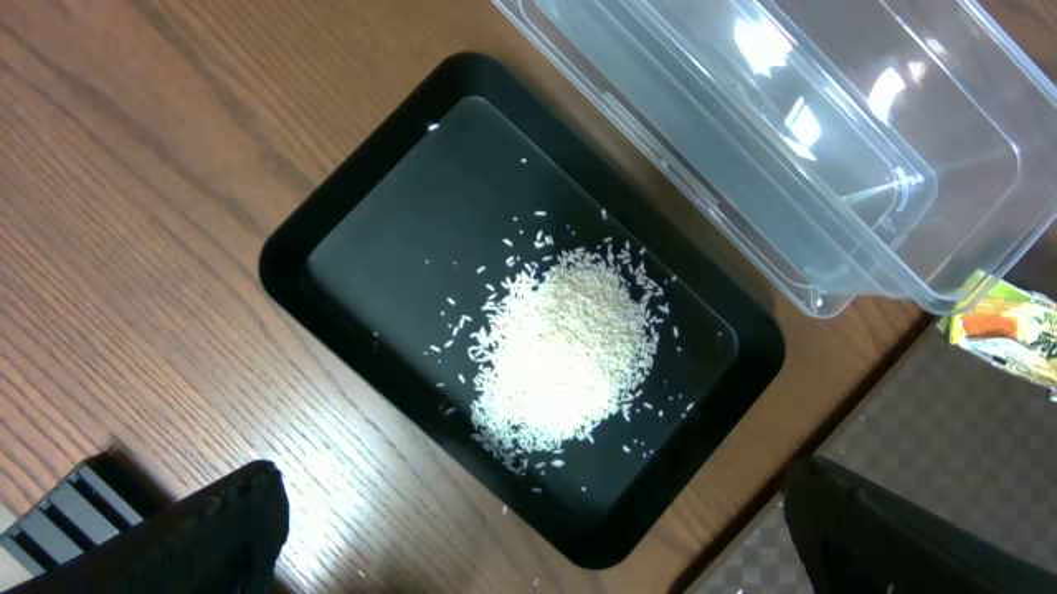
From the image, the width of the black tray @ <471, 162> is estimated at twenty centimetres.
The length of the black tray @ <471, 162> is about twenty-nine centimetres.
